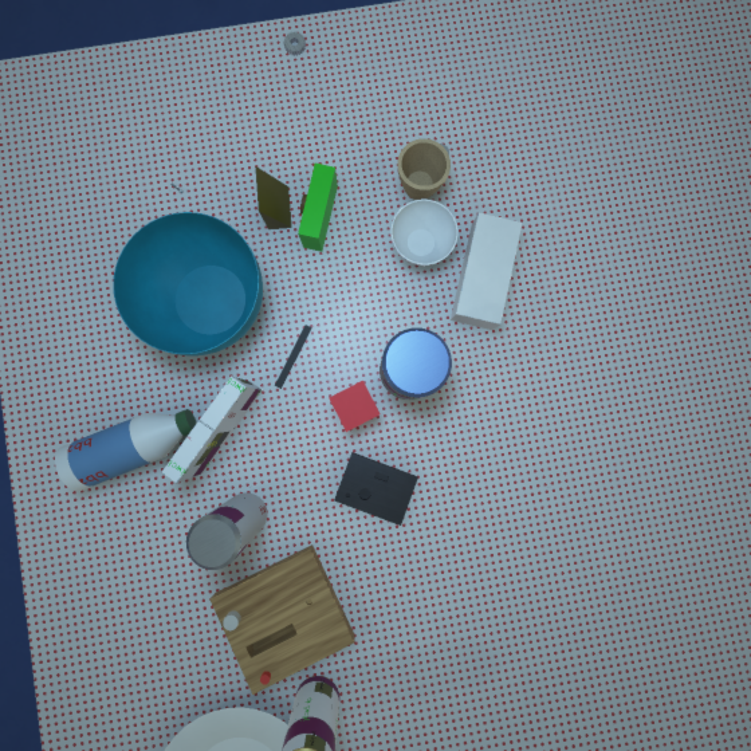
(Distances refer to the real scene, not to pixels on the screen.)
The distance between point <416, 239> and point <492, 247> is 10.0 cm.
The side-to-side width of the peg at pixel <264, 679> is 1.1 cm.
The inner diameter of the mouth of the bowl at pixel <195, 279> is 15.7 cm.
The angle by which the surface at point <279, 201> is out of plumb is 27°.
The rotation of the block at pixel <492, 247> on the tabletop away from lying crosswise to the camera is 77°.
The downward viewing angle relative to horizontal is 86°.
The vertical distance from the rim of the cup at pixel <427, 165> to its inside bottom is 4.9 cm.
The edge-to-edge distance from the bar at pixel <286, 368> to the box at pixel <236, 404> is 1.6 cm.
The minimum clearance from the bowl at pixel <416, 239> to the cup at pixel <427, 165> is 0.6 cm.
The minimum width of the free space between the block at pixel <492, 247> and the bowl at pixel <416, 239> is 1.8 cm.
